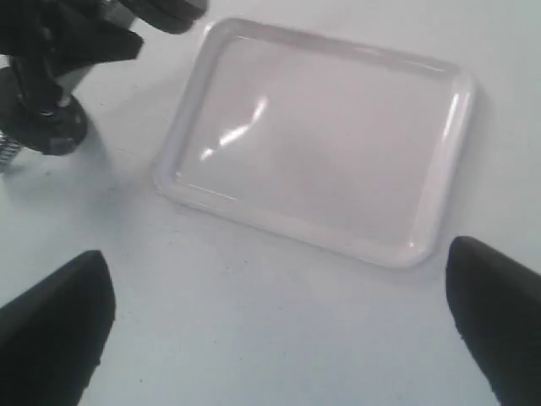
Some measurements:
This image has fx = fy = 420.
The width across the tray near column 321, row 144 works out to 26 cm.
